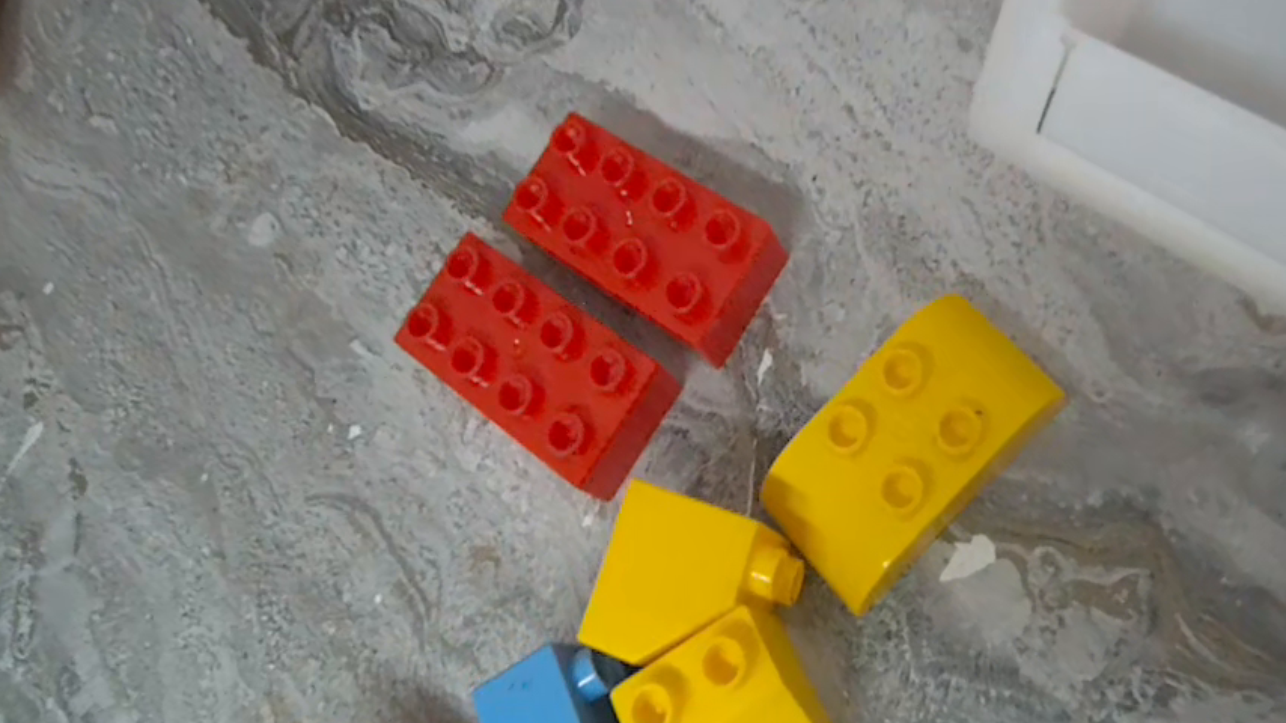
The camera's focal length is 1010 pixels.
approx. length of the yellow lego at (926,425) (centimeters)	6
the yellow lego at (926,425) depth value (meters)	0.21
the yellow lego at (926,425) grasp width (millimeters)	33
